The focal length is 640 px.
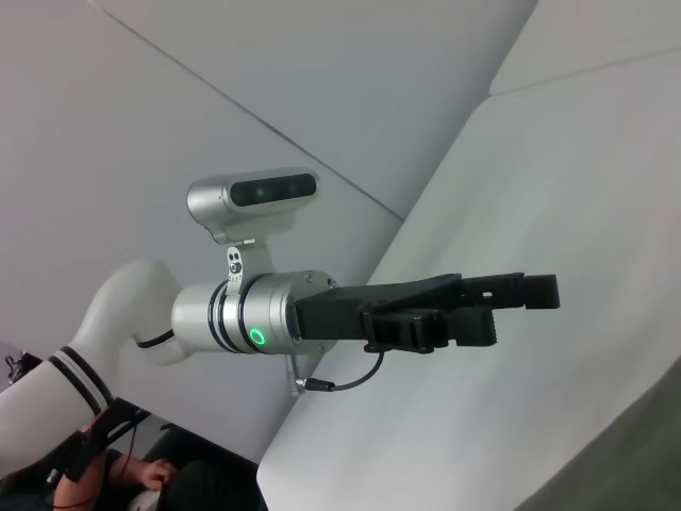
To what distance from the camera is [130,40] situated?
78.4 centimetres

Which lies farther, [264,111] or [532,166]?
[264,111]

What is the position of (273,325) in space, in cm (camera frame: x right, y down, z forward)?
(-4.8, 4.3, 42.2)

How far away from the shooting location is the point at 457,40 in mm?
913

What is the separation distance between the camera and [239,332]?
449 millimetres

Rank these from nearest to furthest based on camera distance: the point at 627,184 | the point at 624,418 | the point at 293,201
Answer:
the point at 624,418 < the point at 293,201 < the point at 627,184

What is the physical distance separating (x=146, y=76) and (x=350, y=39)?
27.0 cm

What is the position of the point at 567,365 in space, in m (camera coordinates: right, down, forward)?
(0.162, 0.079, 0.477)

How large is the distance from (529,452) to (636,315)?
0.122 metres

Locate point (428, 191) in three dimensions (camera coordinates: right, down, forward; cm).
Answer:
(11.1, -9.2, 87.4)

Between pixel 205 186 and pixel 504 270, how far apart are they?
1.010ft

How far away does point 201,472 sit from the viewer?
6.027 feet

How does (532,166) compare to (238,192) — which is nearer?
(238,192)

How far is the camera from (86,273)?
0.816 metres

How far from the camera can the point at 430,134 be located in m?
0.931

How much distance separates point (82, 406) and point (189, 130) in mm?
424

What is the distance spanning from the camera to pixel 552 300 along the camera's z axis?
1.169 ft

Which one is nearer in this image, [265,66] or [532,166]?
[532,166]

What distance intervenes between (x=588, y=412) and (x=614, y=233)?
151 millimetres

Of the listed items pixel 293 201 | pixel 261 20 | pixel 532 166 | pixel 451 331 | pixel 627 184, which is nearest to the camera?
pixel 451 331

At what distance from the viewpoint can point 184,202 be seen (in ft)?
2.763

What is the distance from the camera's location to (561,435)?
44.6cm

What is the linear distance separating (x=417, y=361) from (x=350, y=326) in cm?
29.3
